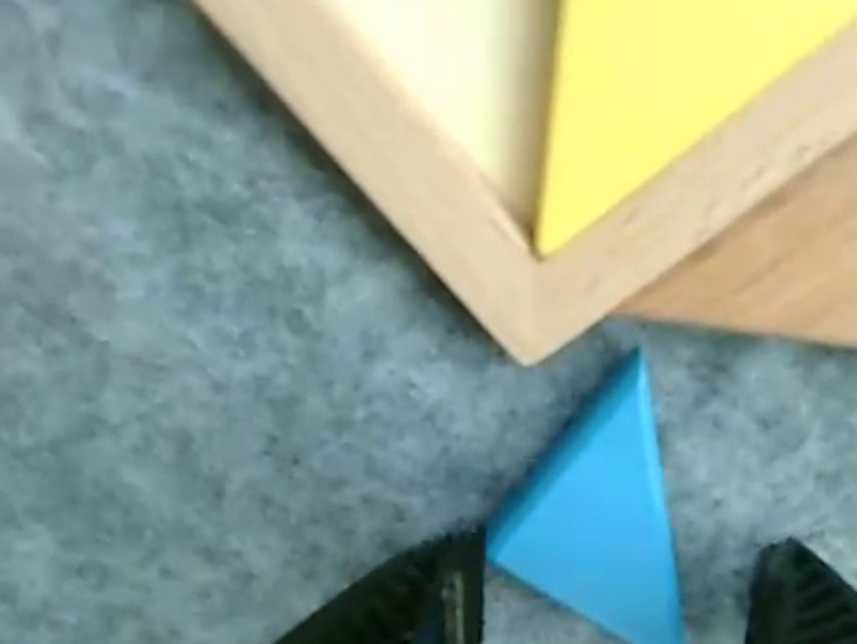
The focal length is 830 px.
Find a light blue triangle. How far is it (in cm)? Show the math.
Location: (600, 513)
Endpoints: (486, 539), (665, 512)
Apparent size = √((665 − 486)² + (539 − 512)²) = 181 px
Real size ≈ 2.4 cm
Depth = focal length × real size / apparent size = 830 × 2.4 / 181 = 11.0 cm
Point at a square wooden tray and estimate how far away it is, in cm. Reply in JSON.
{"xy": [377, 132], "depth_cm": 8.6}
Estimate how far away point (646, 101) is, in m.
0.083
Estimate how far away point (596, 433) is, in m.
0.101
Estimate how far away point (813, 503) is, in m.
0.113
